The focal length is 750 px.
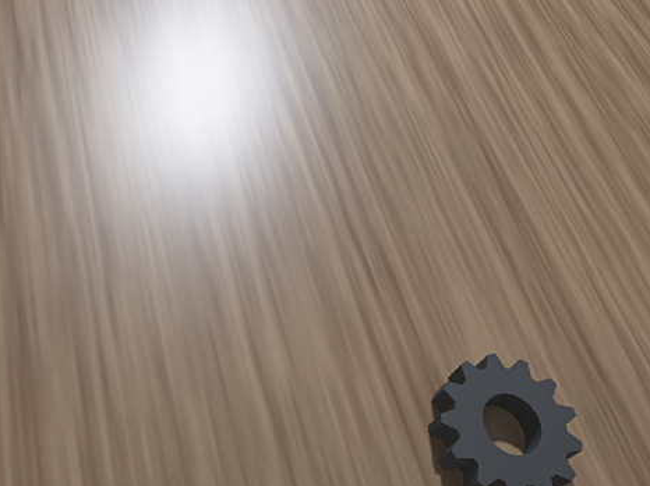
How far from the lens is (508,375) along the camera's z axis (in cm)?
19.2

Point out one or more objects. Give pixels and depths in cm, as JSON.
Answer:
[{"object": "gear", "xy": [530, 415], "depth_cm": 19.1}]

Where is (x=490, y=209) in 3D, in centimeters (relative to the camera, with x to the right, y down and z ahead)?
(5.1, -1.0, 23.3)

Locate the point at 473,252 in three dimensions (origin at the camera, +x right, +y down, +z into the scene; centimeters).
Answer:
(4.3, 0.3, 22.2)

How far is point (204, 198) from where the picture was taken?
208 mm

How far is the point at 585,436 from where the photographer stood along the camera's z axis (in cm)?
19.9

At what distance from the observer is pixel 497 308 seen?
0.21 metres

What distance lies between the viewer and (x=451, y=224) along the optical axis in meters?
0.23

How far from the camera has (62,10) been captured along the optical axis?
23.3 cm

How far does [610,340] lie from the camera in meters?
0.22

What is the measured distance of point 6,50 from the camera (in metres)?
0.22
